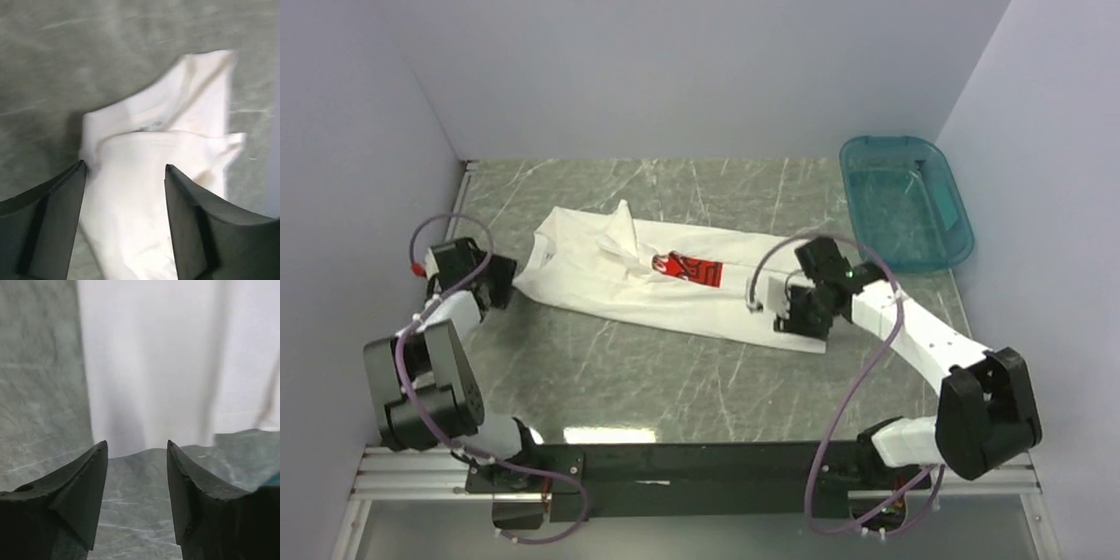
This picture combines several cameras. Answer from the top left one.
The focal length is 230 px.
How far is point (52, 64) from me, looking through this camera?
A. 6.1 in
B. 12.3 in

A. 6.1 in

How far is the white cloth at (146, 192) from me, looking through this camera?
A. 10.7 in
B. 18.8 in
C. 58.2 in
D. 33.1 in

A. 10.7 in

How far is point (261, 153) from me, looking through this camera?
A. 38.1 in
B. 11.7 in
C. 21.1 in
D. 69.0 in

C. 21.1 in

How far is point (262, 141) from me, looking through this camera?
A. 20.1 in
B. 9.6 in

A. 20.1 in

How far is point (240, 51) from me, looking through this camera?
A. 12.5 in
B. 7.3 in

A. 12.5 in

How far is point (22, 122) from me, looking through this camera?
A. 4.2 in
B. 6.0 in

B. 6.0 in

